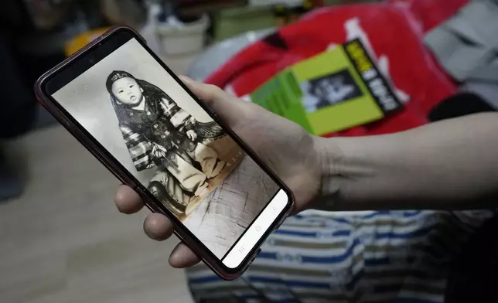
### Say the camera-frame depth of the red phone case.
Somewhere near 42.8 centimetres.

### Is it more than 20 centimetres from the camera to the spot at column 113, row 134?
Yes.

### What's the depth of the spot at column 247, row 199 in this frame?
45.8 centimetres or so.

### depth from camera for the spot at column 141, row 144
About 43.3 centimetres from the camera.

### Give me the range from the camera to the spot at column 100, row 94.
42.8 centimetres.

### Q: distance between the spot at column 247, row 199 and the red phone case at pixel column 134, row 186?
My estimate is 7.0 centimetres.

